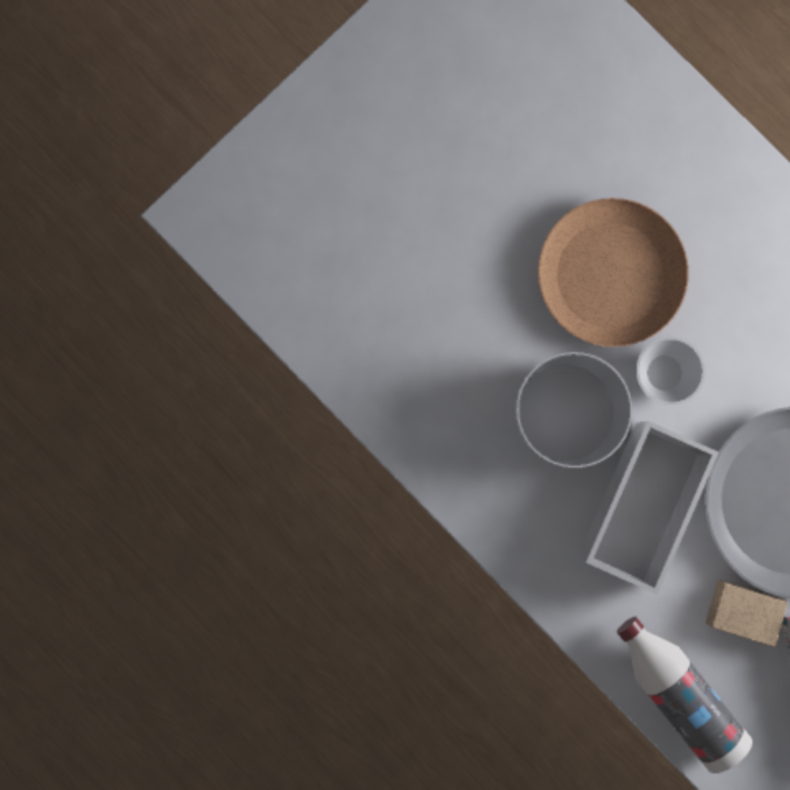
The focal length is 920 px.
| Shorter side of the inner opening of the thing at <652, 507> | 8 cm |
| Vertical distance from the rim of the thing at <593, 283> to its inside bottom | 2 cm |
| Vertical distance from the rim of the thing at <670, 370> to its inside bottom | 3 cm |
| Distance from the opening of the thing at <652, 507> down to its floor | 6 cm |
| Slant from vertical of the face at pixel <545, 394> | 90 degrees |
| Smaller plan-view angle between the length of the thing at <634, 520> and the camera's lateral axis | 66 degrees |
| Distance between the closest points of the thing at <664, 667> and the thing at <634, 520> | 3 cm |
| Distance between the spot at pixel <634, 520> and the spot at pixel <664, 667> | 17 cm |
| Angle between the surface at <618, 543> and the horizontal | 0 degrees |
